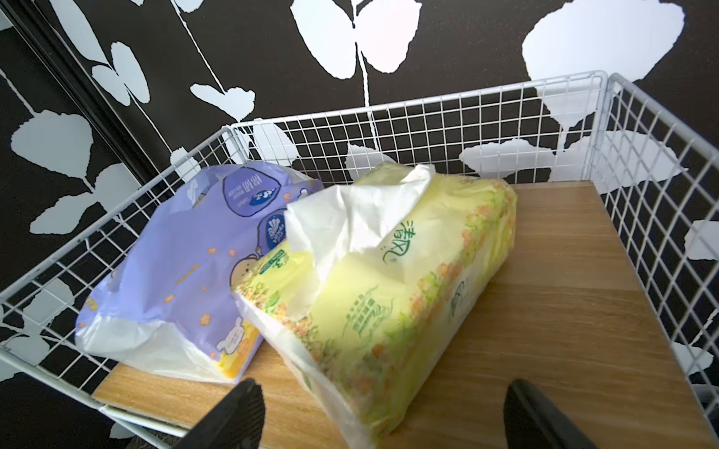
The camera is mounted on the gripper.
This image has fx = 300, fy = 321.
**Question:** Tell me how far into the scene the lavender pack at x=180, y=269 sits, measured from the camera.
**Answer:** 0.14 m

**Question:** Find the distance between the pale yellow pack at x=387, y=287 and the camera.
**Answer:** 0.11 m

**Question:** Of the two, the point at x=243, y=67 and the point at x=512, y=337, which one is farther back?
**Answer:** the point at x=243, y=67

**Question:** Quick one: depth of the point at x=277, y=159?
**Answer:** 0.47 m

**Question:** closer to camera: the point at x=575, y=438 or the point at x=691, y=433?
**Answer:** the point at x=575, y=438

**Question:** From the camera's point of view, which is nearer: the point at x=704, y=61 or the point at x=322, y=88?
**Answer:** the point at x=704, y=61

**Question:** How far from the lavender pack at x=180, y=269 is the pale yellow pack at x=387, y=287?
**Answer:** 0.10 m

